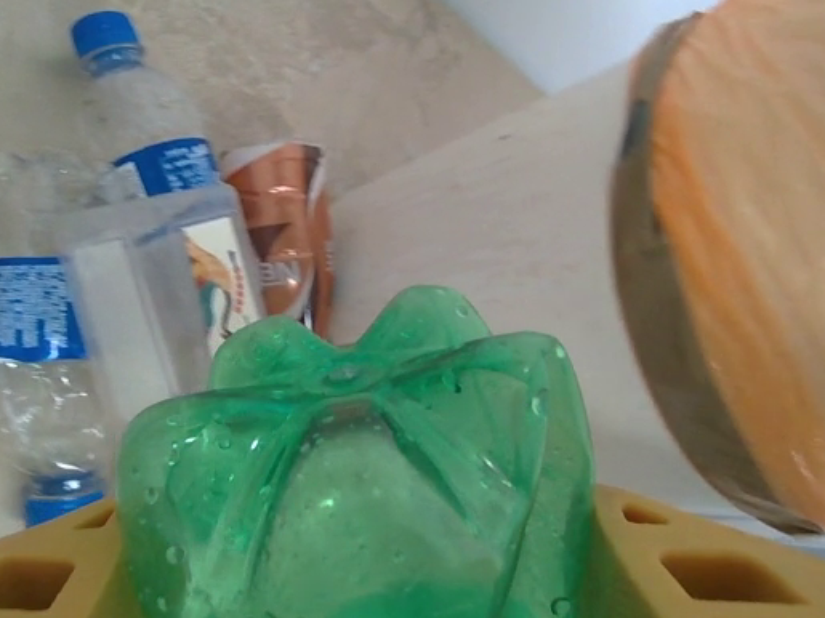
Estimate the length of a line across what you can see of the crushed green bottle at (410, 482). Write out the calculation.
Actual size ≈ 5.5 cm
Endpoints: (119, 482), (591, 482)
Apparent size = 591 - 119 = 472 px
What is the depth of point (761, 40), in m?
0.233
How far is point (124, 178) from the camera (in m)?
0.279
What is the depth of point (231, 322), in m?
0.232
